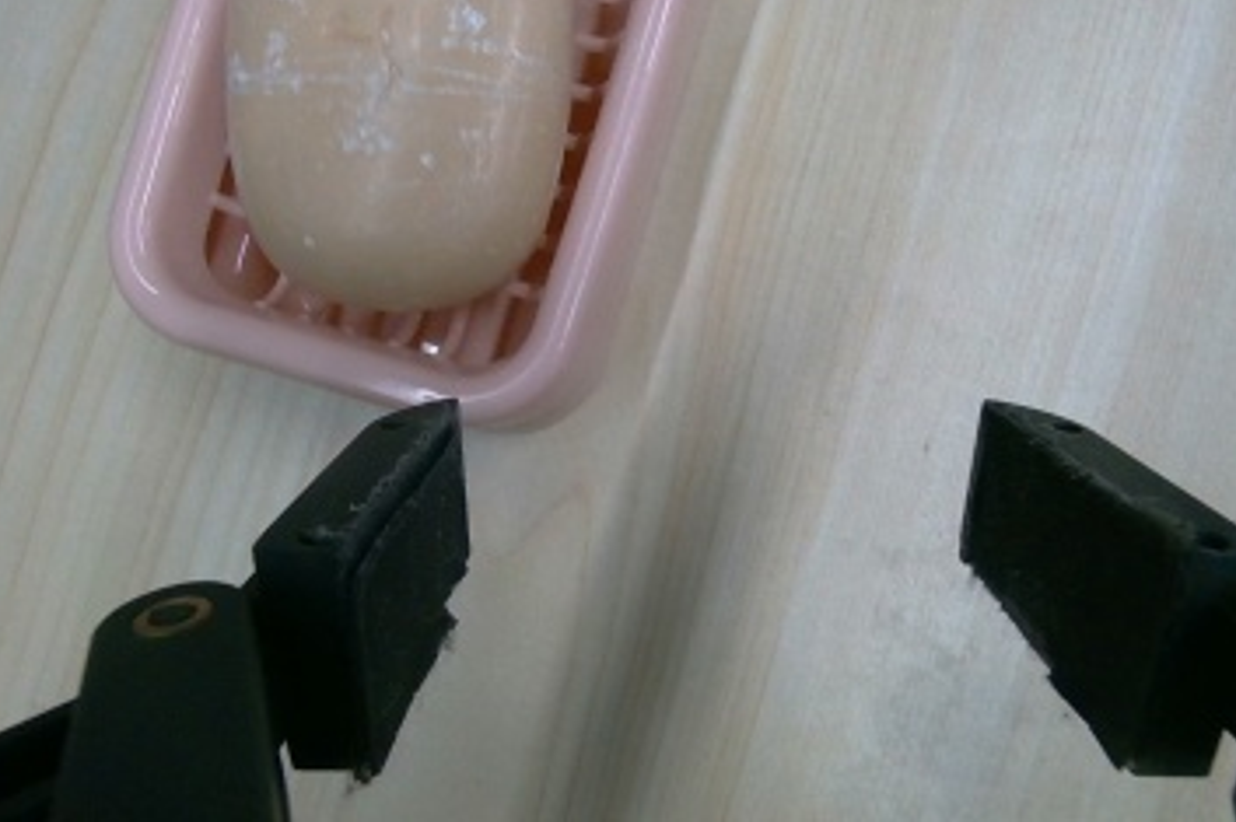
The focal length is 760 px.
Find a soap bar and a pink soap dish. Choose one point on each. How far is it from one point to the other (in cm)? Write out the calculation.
Soap bar: at (400, 78), depth ≈ 11.4 cm
Pink soap dish: at (505, 355), depth ≈ 13.6 cm
Difference across the image ≈ 4.3 cm
Depth difference = 13.6 − 11.4 = 2.2 cm
Total distance = √(difference across the image² + depth difference²) = √(4.3² + 2.2²) = 4.8 cm
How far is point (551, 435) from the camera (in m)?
0.156
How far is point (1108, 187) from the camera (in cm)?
15.4
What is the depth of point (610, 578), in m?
0.155
